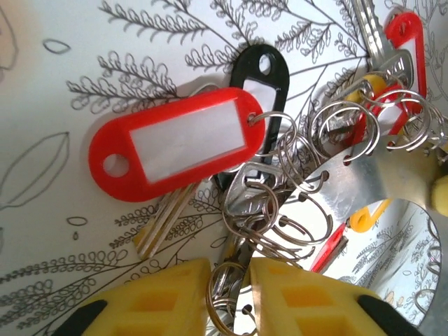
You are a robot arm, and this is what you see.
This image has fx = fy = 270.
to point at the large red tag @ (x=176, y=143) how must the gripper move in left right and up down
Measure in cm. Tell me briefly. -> I'd say 1.5cm left and 4.6cm up.
